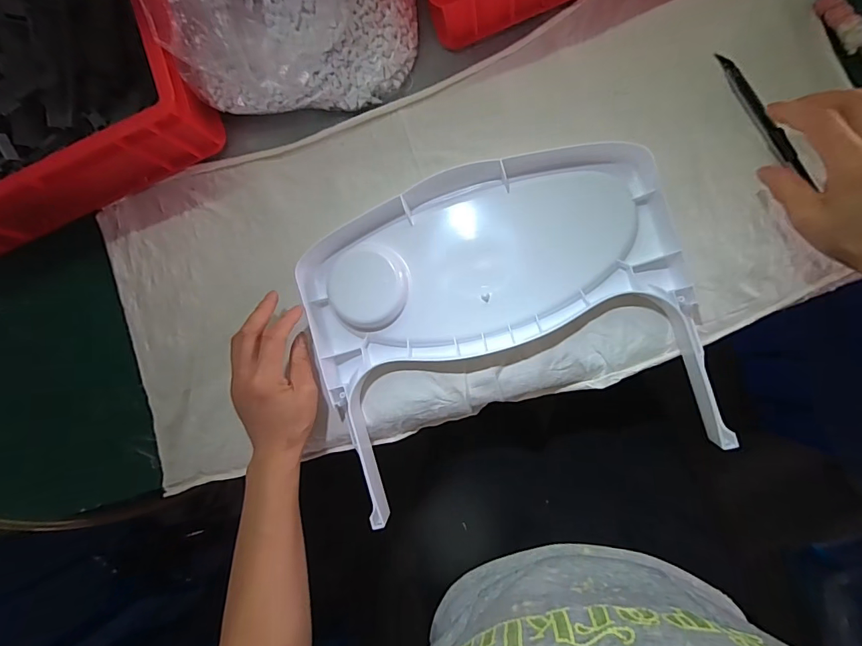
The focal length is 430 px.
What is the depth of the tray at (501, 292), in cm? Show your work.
Endpoints: (317, 372), (690, 281)
Real size ~ 34.6 cm
Apparent size = sqrt((690 - 317)**2 + (372 - 281)**2) = 384 px
Depth = focal length * real size / apparent size = 430 * 34.6 / 384 = 38.7 cm
